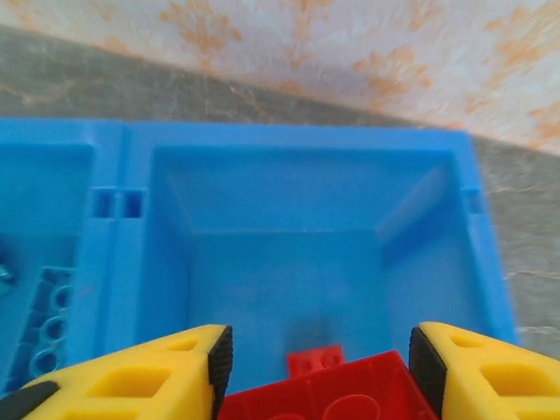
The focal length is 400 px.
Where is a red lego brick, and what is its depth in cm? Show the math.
Pixel: (324, 358)
Edges: (287, 366), (342, 356)
Span in the image = sqrt((342 - 287)^2 + (366 - 356)^2) = 56 px
Actual span: about 3.2 cm
Depth = focal length * actual span / span in the image = 400 * 3.2 / 56 = 22.9 cm
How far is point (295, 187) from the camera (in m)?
0.202
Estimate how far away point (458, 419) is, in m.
0.066
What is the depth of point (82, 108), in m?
0.282
